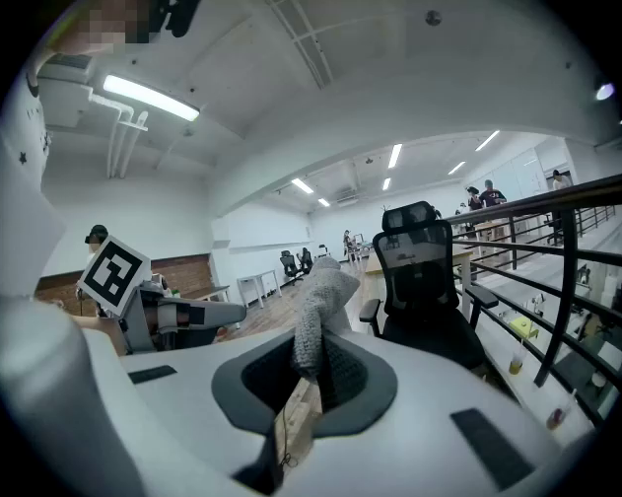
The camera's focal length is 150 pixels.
Prompt: Which is nearer in depth, pixel column 301, row 186 or pixel column 256, row 301?
Response: pixel column 256, row 301

Prompt: How far back from the lens is pixel column 359, row 212? Write numbers in words.
Response: nineteen feet

Prompt: Determine the distance from pixel column 397, row 197 to pixel column 359, row 212. Write numbers in words.
Response: five feet

Prompt: In this picture, how far from the camera is pixel column 238, row 234? Write numbers in words.
Response: eleven feet

Prompt: Depth check: is pixel column 397, row 197 in front of pixel column 249, row 306 from the camera's point of view? (yes/no)
Response: no

Prompt: Find the distance between pixel column 219, row 246 and the camera. Write numbers in words.
Response: nine feet

